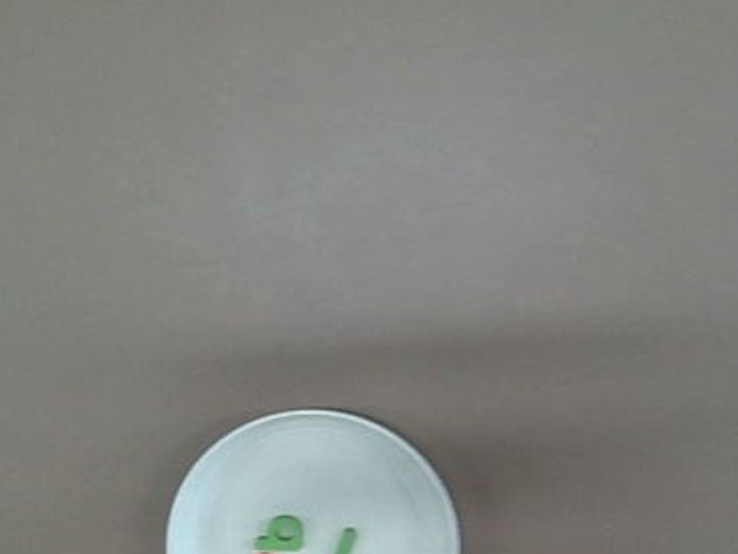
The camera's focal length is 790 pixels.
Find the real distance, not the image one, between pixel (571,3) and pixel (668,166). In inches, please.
They're about 4.9 in apart.
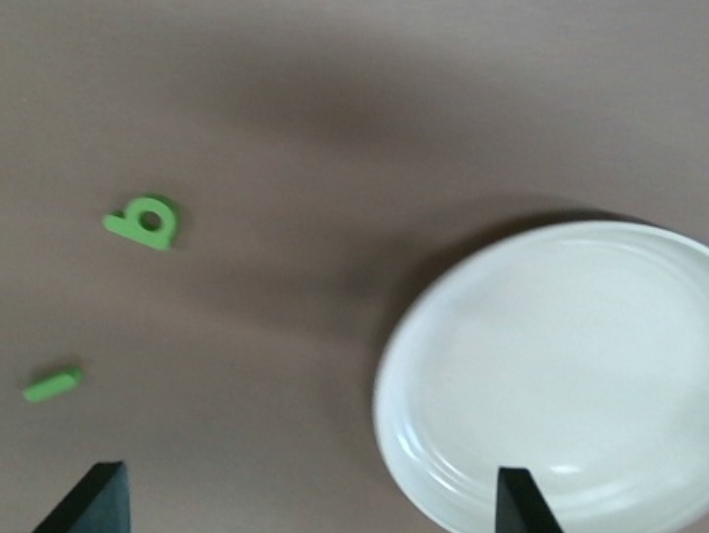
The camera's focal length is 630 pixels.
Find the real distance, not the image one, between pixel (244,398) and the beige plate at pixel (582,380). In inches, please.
They're about 7.1 in apart.
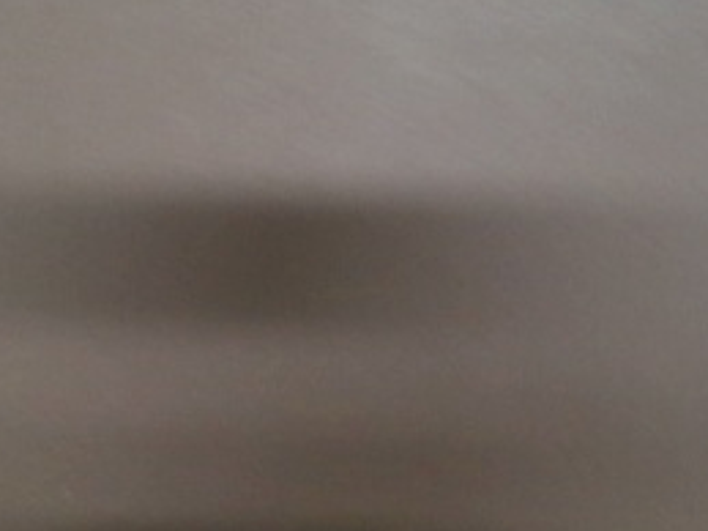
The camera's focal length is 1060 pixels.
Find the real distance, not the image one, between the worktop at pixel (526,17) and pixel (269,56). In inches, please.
They're about 2.3 in apart.
